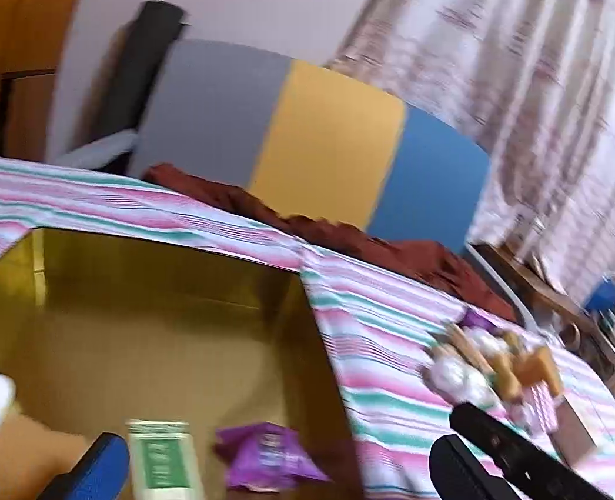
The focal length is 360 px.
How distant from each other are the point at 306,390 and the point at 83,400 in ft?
0.552

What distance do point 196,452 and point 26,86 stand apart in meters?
1.304

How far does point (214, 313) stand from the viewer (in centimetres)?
33.6

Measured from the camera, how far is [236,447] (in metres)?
0.197

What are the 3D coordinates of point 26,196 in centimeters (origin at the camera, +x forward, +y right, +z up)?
(41.5, -40.7, 10.6)

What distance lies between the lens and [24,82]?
33.22 inches

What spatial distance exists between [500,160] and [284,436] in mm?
1418

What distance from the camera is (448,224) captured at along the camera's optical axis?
3.874ft

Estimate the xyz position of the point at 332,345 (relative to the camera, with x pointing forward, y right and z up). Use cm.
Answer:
(36.1, 2.6, -9.7)

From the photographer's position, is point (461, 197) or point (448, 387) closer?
point (448, 387)

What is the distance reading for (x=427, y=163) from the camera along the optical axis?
44.12 inches

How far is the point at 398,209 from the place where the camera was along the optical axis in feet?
3.705

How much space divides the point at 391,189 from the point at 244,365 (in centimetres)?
92.7

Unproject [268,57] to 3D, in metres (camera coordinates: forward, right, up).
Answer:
(1.001, -0.104, 0.600)

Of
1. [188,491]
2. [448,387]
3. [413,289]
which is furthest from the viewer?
[413,289]

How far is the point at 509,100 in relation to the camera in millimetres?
1140

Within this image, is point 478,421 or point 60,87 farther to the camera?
point 60,87

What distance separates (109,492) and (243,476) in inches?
4.08

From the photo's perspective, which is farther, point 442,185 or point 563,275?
point 563,275

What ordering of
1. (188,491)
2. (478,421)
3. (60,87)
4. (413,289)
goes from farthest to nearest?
(60,87)
(413,289)
(478,421)
(188,491)

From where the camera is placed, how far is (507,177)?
1302 millimetres

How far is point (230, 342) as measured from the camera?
0.308 metres

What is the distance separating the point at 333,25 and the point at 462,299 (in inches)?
40.39
